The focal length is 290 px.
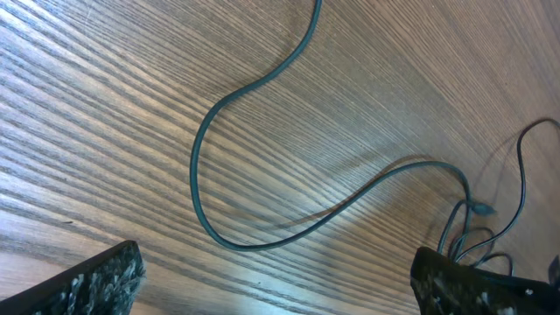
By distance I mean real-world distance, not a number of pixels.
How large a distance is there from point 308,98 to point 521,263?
0.464 m

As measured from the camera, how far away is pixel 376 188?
0.261 m

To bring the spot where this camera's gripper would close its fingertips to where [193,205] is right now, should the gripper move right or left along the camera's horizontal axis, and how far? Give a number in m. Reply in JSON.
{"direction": "left", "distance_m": 0.057}

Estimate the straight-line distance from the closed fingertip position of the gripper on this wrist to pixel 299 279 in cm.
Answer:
16.8

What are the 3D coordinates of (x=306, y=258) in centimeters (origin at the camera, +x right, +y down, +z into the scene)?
(2.2, 8.6, 24.5)

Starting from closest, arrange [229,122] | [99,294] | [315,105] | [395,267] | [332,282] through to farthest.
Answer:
[99,294]
[229,122]
[315,105]
[332,282]
[395,267]

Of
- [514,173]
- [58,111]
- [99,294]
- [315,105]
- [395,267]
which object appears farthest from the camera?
[514,173]

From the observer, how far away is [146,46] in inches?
6.23

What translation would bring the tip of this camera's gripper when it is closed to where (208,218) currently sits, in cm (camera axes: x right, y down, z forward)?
(-4.9, 0.8, 10.3)

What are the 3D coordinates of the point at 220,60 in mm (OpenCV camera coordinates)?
(-38, -61, 177)

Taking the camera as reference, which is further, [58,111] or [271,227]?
[271,227]

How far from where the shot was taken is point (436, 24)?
0.246 meters

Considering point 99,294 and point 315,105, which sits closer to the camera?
point 99,294

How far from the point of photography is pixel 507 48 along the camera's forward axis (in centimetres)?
29.6

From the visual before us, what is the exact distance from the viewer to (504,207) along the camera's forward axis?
0.371 meters

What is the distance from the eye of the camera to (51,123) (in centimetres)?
14.8

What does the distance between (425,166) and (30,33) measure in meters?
0.312

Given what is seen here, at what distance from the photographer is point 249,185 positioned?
20.5 centimetres

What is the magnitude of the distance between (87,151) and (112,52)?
0.056m

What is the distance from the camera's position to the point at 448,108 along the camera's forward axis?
278 mm

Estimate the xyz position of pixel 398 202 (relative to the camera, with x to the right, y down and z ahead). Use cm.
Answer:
(11.6, 4.3, 27.8)

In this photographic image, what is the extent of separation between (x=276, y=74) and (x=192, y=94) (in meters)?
0.058

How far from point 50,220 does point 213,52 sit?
0.443 ft

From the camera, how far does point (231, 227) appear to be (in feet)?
0.680

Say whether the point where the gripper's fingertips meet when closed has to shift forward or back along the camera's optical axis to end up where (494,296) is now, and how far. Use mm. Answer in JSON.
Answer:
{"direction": "back", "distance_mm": 33}

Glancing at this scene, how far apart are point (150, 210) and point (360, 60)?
187 millimetres
